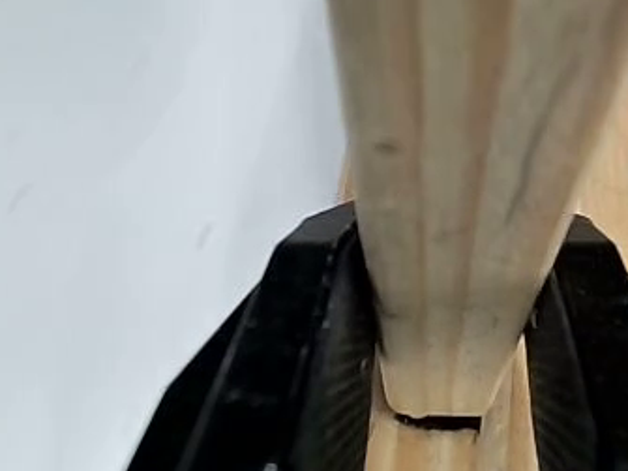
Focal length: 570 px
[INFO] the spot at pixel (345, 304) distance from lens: 71 mm
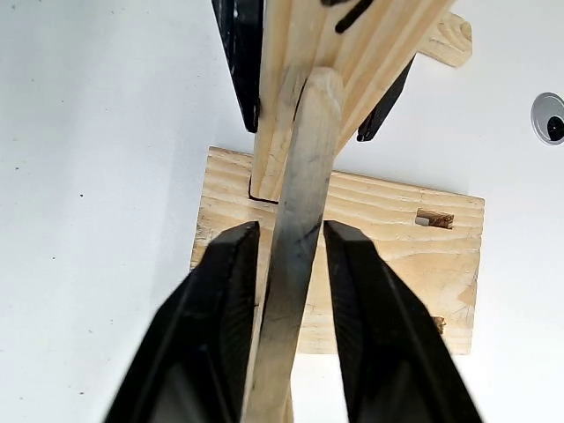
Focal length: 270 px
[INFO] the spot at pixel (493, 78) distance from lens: 273 mm
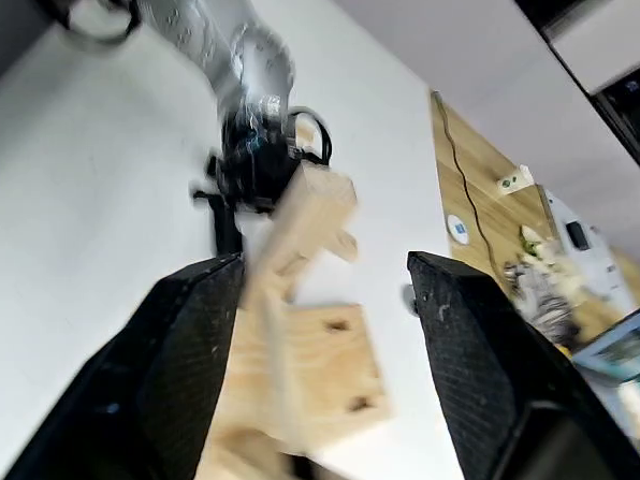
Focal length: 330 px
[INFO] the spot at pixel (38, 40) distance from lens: 372 mm
